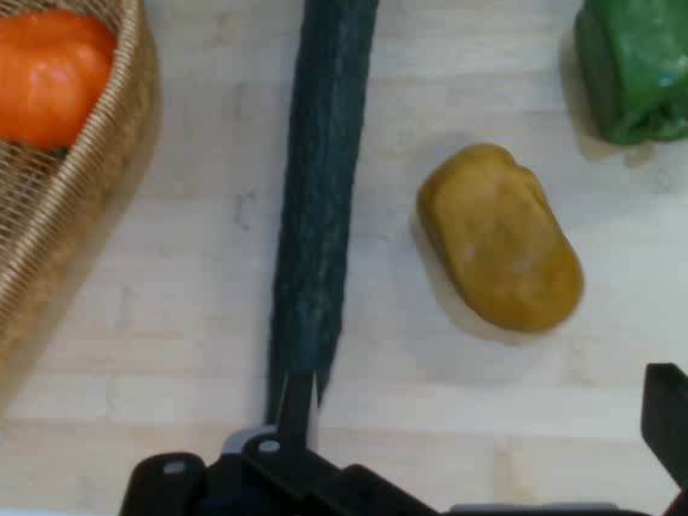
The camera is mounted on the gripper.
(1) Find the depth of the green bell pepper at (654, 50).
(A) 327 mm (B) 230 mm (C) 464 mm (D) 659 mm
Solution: (A)
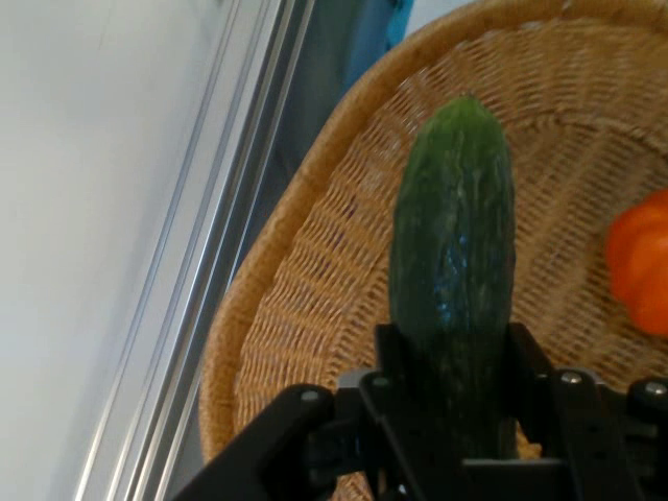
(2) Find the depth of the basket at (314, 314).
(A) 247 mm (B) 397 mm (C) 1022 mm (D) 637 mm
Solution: (B)
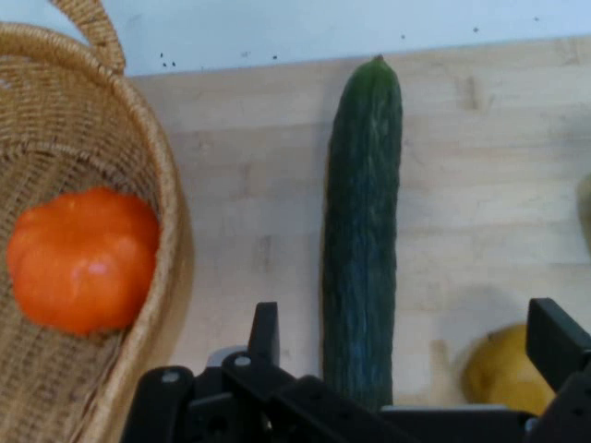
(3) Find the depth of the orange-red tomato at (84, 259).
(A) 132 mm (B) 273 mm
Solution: (B)
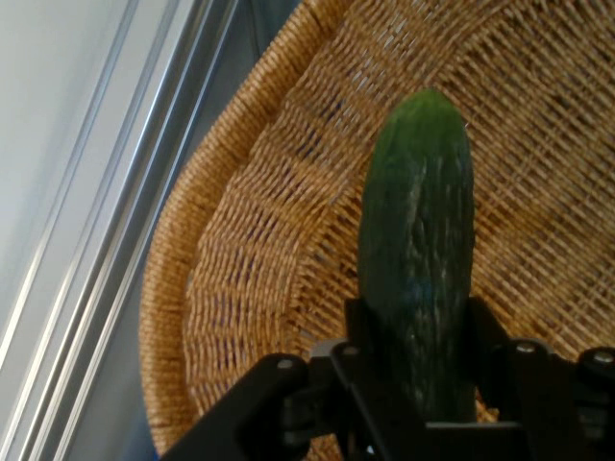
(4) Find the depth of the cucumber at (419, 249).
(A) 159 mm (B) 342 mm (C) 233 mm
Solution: (A)
